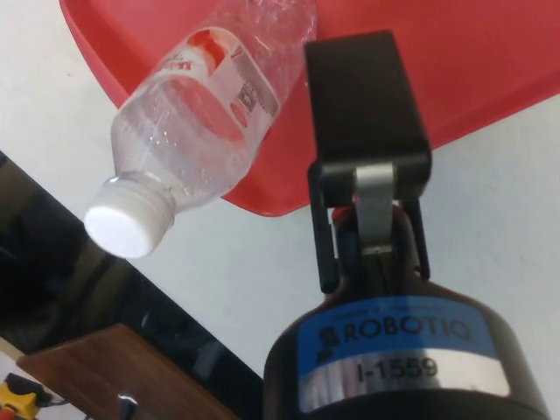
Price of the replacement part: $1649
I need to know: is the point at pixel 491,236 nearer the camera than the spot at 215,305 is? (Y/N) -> Y
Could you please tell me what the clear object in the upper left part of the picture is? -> A plastic bottle
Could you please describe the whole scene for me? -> A clear plastic bottle with a white cap lies partly on a red tray, which rests on a pale surface. A black robotic gripper labelled ROBOTIQ reaches in from the bottom of the picture. Dark areas and a brown wooden-looking panel can be seen at the lower left.
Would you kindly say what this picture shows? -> The picture shows a black robotic gripper near a clear plastic bottle lying on a red tray.
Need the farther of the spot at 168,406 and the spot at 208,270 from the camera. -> the spot at 168,406
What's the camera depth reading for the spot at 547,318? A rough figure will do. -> about 0.50 m
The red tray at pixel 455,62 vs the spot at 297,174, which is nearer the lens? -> the red tray at pixel 455,62
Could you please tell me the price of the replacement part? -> $1649
